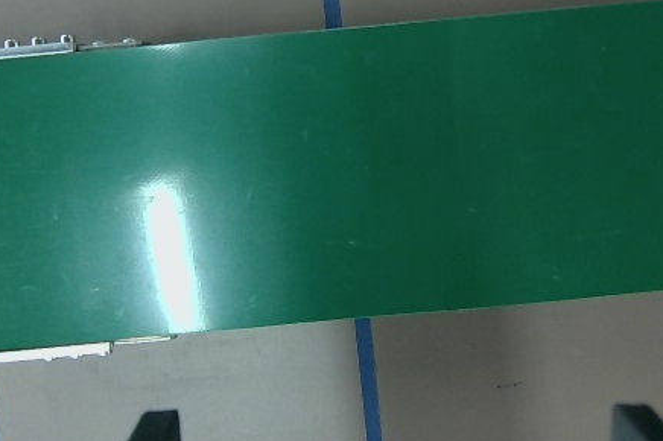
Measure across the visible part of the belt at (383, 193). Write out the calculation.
True size ≈ 15.0 cm
Edges: (370, 27), (393, 314)
Size in the image = √((393 − 370)² + (314 − 27)²) = 288 px
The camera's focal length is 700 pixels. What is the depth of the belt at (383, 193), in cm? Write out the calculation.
Distance = focal length × true size ÷ size in the image = 700 × 15.0 ÷ 288 = 36.5 cm
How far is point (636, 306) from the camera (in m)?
0.44
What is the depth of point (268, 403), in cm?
44.4
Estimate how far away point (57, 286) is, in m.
0.37
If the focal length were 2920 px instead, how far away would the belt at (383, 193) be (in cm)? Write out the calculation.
Distance = focal length × true size ÷ size in the image = 2920 × 15.0 ÷ 288 = 152.1 cm
